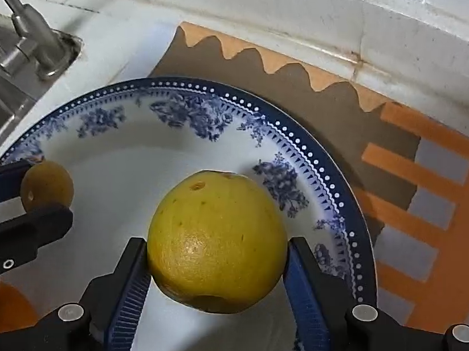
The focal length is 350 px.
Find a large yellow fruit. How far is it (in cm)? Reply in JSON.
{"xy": [217, 249], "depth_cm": 9.8}
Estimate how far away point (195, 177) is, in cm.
11.6
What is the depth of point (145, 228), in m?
0.156
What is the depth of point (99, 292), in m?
0.085
